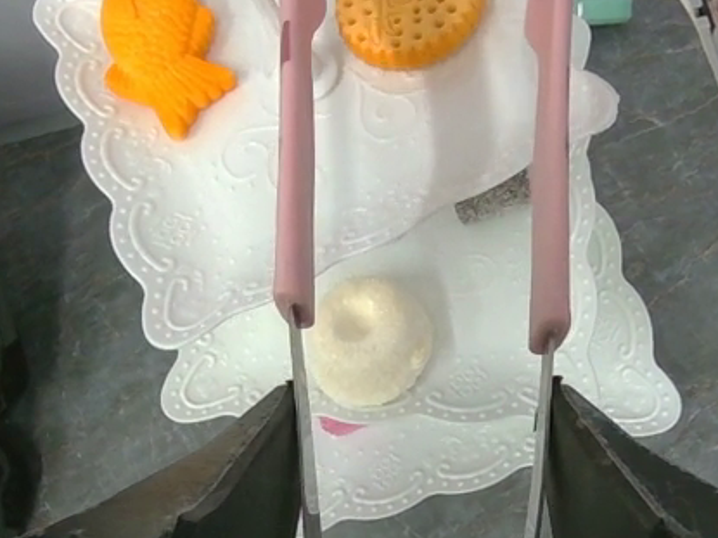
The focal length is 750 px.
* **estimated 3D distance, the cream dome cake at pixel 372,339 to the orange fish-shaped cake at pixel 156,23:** 14.3 centimetres
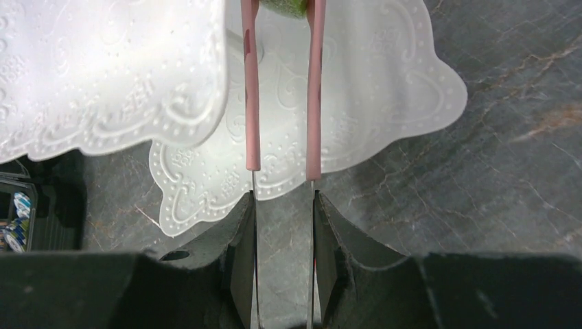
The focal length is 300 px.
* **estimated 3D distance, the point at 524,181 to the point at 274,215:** 15.7 centimetres
